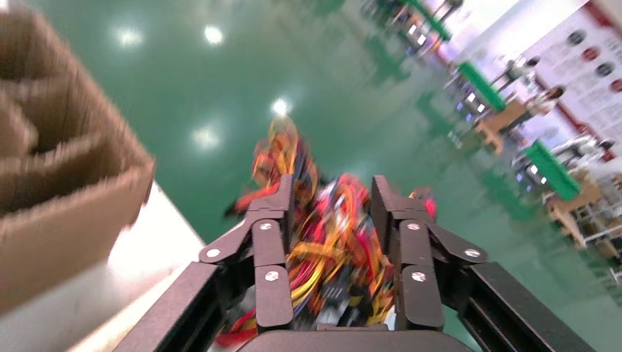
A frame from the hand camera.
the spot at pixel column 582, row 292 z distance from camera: 3.51 metres.
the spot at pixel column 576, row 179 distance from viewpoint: 4.23 metres.
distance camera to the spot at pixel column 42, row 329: 0.43 metres.
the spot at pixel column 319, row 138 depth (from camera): 2.29 metres.
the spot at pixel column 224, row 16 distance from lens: 2.40 metres.
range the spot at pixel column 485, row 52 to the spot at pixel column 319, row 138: 3.85 metres.
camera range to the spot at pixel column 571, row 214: 4.49 metres.
